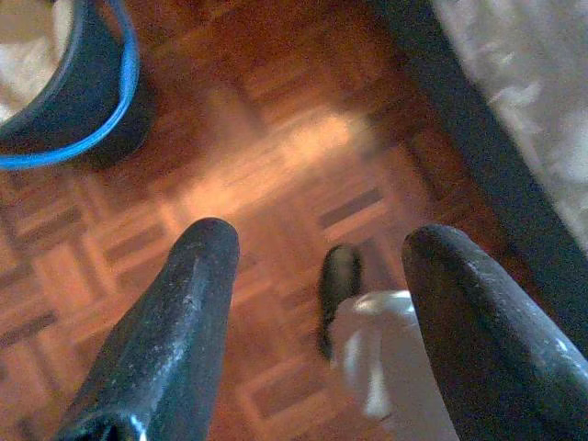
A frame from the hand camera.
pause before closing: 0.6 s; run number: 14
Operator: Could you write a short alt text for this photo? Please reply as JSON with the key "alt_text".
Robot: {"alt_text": "Two dark gripper fingers above a reddish-brown parquet floor, with a dark container and a blue loop in one corner"}
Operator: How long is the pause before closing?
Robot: 0.6 s
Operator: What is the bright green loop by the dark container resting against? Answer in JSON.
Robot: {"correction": "The loop is blue, not green", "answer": "It runs along the side of the dark container"}
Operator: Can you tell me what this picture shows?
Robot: It shows two dark gripper fingers over a reddish-brown wooden parquet floor, with a small dark object and something whitish between them, a dark container with a blue loop at the top left, and a dark-edged grey surface on the right.
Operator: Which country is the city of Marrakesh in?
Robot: Marrakesh is in Morocco.
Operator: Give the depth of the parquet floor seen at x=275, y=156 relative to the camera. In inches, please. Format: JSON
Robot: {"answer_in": 26.9}
